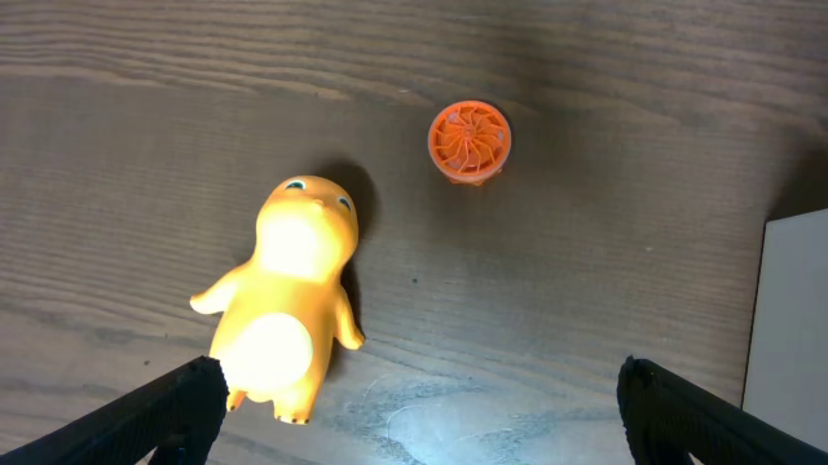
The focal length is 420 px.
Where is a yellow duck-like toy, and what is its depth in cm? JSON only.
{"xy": [280, 297], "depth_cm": 22.8}
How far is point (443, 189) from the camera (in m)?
0.28
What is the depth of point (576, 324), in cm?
26.1
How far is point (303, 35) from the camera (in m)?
0.32
